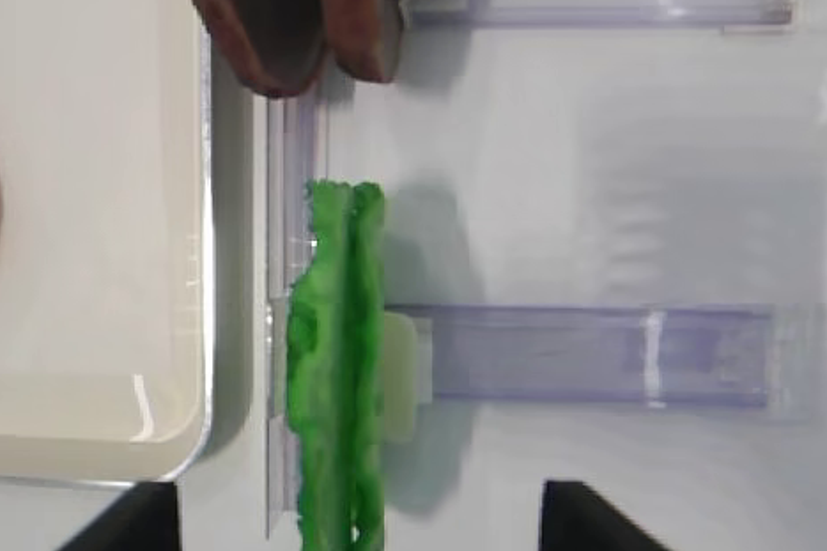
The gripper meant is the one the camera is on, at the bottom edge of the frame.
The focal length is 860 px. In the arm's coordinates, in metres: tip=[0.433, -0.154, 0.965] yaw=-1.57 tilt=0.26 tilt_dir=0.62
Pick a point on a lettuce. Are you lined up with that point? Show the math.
Lettuce: at (337, 390)
Where the gripper would land: (428, 367)
Gap right in the picture: about -0.017 m
Gap up in the picture: about 0.006 m, after correcting for the viewing angle (in raw pixels, the point is below the landing spot)
Picture right, in the arm's axes = (cos(yaw), sin(yaw)) = (cos(-1.57), sin(-1.57)) = (0.001, -1.000)
Picture up, in the arm's axes = (-sin(yaw), cos(yaw)) = (1.000, 0.001)
Move = gap right * picture right + gap up * picture up = -0.017 * (0.001, -1.000) + 0.006 * (1.000, 0.001) = (0.006, 0.017) m
Goal = tip + move = (0.433, -0.154) + (0.006, 0.017) = (0.439, -0.137) m
Length of the move = sqrt(0.006^2 + 0.017^2) = 0.018 m
Lined up (within 0.02 m)? 0.018 < 0.02, so yes
